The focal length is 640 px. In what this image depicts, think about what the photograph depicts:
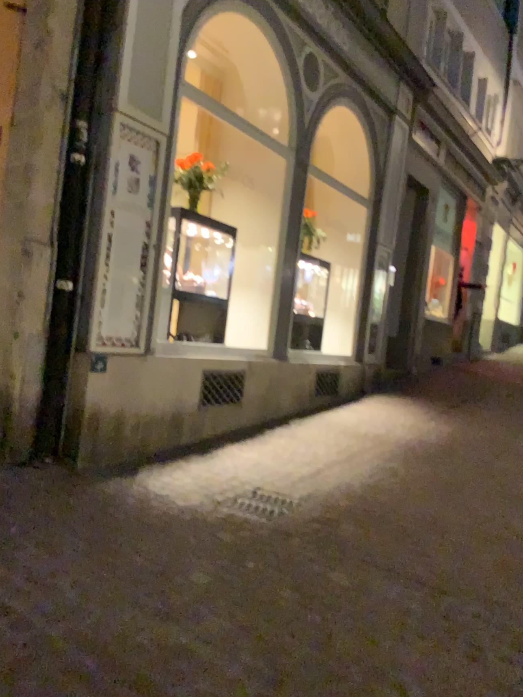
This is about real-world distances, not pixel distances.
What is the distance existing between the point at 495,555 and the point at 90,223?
10.3ft

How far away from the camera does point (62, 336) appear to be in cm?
429

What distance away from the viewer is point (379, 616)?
2589 mm

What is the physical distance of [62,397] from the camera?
4303 mm

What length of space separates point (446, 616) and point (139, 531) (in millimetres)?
1451

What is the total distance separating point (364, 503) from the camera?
3993 millimetres

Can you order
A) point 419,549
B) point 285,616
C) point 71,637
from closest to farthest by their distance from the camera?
point 71,637
point 285,616
point 419,549

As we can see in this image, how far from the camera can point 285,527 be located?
3451 millimetres

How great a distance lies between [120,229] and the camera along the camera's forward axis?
14.7 ft

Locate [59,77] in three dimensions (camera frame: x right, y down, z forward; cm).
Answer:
(-132, -177, 415)

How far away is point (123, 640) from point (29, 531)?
39.3 inches

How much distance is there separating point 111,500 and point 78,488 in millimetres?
262

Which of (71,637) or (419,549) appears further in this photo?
(419,549)

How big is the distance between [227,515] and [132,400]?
146 centimetres

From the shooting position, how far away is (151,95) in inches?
174

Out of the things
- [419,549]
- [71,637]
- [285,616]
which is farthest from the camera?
[419,549]

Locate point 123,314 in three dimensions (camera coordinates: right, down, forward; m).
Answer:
(-0.98, -0.24, 4.59)

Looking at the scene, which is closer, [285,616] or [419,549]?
[285,616]

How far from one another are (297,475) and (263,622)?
2.08 m

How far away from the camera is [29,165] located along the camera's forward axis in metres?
4.22

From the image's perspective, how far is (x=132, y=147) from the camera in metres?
4.46

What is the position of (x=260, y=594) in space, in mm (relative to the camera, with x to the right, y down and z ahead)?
(-3, 994, 2639)
